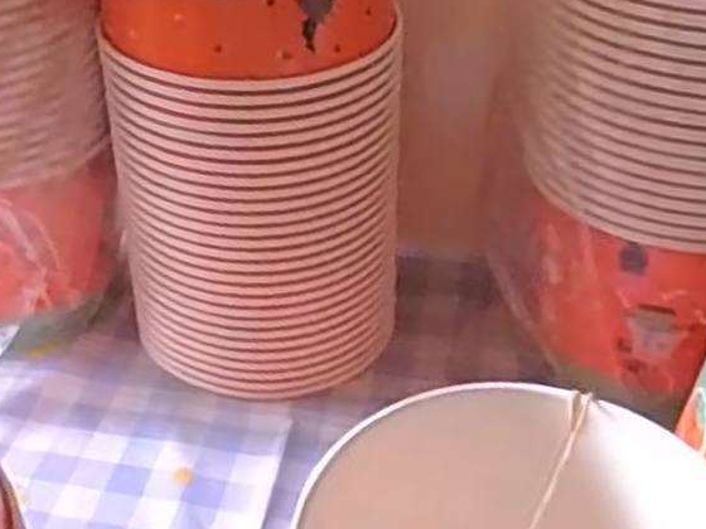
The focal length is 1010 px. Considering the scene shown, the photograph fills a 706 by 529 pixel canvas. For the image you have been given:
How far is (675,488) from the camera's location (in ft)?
1.259

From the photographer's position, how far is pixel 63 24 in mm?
528

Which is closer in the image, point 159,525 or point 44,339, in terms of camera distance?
point 159,525

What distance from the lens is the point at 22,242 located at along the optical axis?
0.565 m

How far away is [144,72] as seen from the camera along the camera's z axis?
0.511m

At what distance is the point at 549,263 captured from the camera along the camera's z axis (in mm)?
564

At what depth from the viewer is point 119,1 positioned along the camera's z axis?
0.500 m

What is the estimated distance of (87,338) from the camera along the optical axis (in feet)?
2.095

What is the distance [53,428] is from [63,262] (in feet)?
0.319

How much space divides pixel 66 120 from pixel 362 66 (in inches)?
6.61

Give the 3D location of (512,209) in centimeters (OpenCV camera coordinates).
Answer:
(8.9, -3.2, 57.5)

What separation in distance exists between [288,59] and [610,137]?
0.159 m

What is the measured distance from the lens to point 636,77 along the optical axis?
17.86 inches

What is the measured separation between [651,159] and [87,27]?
0.994 feet

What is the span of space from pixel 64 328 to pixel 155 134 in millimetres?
165

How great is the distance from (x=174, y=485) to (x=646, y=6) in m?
0.340

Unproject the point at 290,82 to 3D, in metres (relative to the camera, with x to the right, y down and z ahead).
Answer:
(-0.033, -0.094, 0.510)

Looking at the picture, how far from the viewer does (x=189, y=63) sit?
0.493m

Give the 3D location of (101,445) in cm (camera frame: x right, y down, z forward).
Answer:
(-14.5, 10.3, 57.2)
